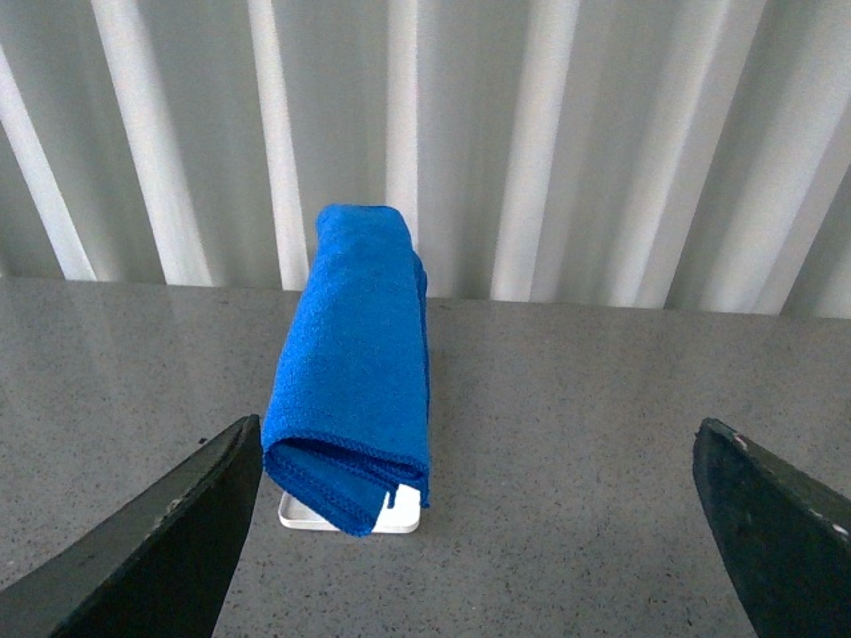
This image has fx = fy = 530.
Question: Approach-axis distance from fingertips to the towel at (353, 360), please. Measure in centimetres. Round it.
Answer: 19 cm.

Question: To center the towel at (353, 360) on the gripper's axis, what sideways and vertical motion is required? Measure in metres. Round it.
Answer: 0.05 m to the left / 0.11 m down.

